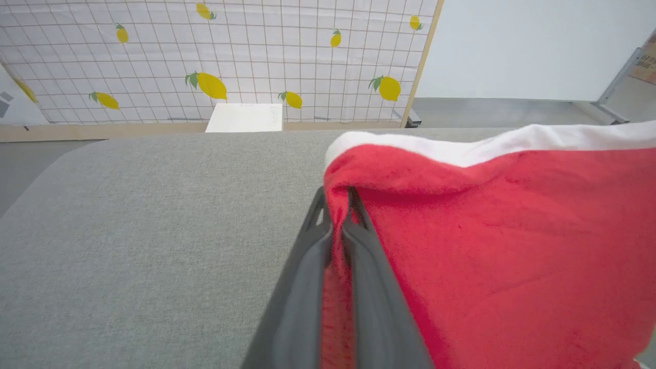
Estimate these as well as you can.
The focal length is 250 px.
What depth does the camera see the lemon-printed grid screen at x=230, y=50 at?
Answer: 716 millimetres
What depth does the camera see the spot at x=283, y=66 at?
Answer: 767 millimetres
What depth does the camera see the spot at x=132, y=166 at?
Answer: 311 millimetres
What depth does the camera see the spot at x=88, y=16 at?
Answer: 609 millimetres
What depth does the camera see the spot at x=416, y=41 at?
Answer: 756 millimetres
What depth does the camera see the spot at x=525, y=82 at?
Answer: 1071 millimetres
